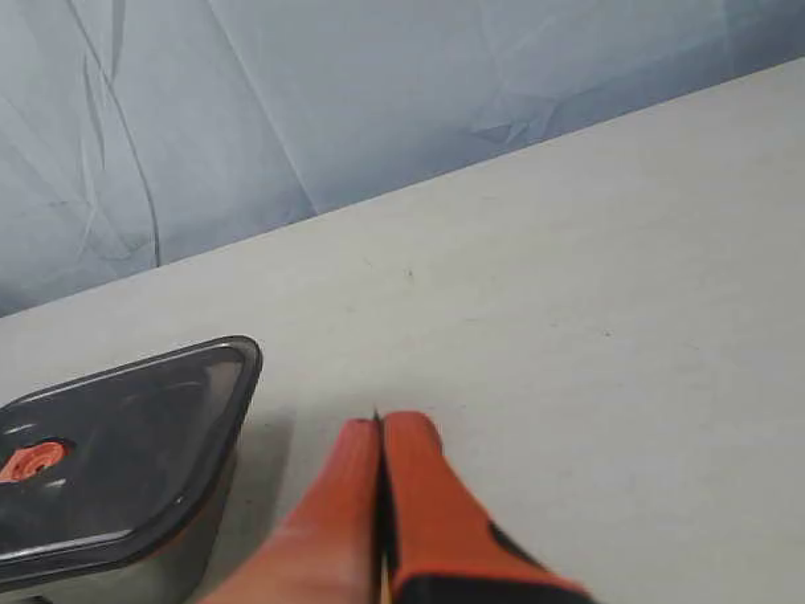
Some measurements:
Q: Is the lid @ (x=85, y=473) left or right of the gripper, and by how much? Report lengths in inches.
A: 6.1 in to the left
